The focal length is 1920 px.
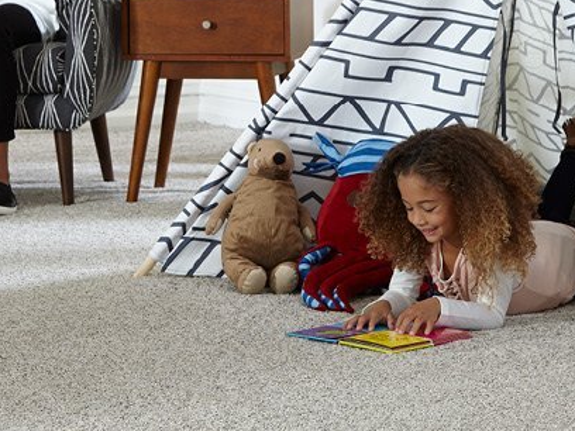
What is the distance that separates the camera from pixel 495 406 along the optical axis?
285 centimetres

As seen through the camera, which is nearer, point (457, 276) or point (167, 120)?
point (457, 276)

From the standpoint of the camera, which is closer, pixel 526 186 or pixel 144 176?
pixel 526 186

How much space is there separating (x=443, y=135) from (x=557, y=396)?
652 millimetres

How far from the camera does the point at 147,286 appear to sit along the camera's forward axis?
12.5ft

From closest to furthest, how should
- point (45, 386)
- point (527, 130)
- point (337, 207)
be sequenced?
point (45, 386) → point (337, 207) → point (527, 130)

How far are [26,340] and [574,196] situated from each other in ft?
3.96

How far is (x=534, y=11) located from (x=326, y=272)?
38.6 inches

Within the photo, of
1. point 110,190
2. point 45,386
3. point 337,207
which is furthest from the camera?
point 110,190

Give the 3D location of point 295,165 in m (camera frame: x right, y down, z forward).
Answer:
(0.02, -0.10, 3.93)

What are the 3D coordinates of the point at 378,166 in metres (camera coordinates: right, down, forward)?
(0.16, -0.09, 3.46)

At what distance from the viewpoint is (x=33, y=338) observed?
130 inches

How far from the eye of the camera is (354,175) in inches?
148

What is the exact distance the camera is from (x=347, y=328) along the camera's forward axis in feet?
11.0

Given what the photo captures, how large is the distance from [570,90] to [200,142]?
7.45 ft

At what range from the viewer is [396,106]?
3.92 metres

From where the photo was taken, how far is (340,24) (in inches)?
153

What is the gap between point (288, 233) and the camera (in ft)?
12.3

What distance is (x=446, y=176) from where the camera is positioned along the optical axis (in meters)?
3.34

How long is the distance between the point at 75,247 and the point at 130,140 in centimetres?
208

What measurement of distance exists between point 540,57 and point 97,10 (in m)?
1.19

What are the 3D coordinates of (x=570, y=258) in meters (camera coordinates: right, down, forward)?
(0.52, 0.08, 3.60)

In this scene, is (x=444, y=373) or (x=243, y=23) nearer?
(x=444, y=373)
